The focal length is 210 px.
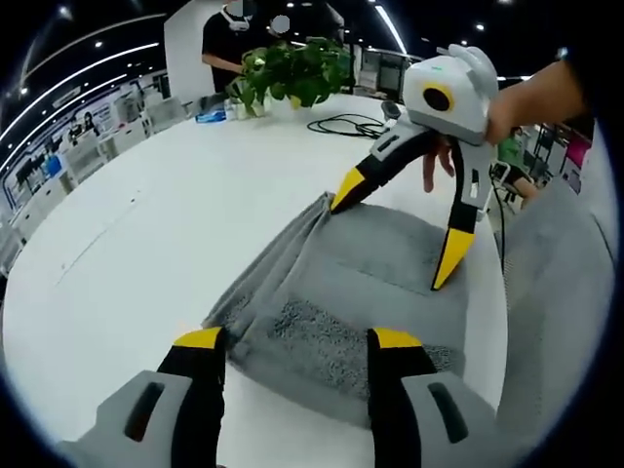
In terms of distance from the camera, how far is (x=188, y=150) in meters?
0.440

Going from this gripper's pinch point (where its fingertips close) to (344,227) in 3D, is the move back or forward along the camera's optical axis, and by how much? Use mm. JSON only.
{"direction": "forward", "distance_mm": 60}

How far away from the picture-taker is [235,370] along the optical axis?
123 millimetres

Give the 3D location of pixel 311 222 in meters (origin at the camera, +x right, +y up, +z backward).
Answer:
(0.004, 0.012, -0.186)

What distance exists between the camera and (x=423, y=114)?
0.441ft

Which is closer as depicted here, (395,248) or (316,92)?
(395,248)

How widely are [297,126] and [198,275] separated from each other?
0.515m

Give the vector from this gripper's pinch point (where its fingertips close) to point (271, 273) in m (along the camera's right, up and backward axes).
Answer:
(-0.024, 0.023, -0.027)

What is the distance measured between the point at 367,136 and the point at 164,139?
27.61 inches

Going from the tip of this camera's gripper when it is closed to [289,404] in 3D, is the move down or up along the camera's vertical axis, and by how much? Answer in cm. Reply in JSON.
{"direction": "down", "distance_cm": 6.4}

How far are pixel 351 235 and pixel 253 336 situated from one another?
11.5 centimetres

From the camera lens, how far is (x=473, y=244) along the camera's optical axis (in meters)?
0.217

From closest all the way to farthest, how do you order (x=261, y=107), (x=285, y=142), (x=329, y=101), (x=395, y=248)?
1. (x=395, y=248)
2. (x=285, y=142)
3. (x=261, y=107)
4. (x=329, y=101)

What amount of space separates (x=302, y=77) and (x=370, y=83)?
6257 millimetres

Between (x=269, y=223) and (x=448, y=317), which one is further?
(x=269, y=223)

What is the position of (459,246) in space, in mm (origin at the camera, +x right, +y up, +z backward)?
(116, -7, -126)

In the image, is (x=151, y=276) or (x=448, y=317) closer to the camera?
(x=448, y=317)

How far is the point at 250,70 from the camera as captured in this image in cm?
47.1

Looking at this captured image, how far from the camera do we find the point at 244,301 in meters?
0.135

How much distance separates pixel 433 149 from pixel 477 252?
0.150m

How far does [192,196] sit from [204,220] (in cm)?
7.5

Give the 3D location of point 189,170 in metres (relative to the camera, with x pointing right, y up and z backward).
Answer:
(-0.234, 0.133, -0.353)

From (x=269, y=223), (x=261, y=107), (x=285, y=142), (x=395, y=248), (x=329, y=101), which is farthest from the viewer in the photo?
(x=329, y=101)

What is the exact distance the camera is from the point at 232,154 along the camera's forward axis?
1.295 feet

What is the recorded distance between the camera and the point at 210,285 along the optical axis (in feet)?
0.578

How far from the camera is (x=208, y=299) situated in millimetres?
165

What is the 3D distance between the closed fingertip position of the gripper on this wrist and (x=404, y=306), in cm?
7.6
